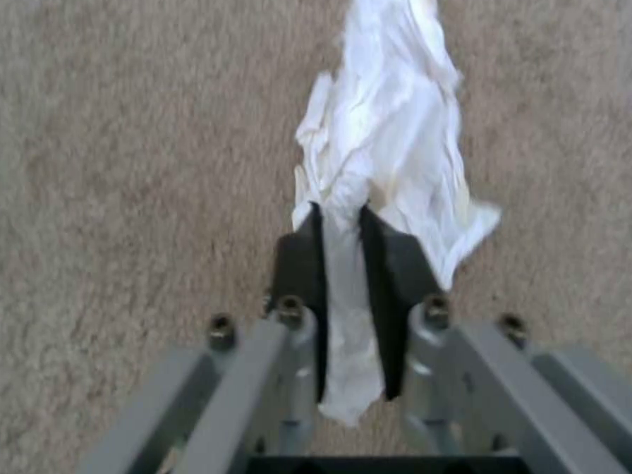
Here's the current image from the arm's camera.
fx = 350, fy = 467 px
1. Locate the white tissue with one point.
[389, 134]
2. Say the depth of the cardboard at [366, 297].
Cardboard not visible
